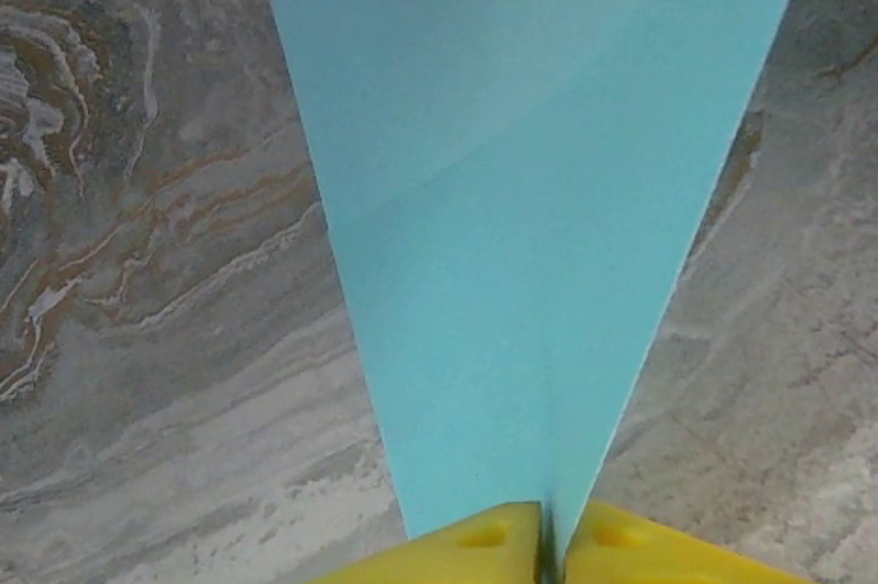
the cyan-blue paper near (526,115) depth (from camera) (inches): 4
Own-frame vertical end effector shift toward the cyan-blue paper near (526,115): up
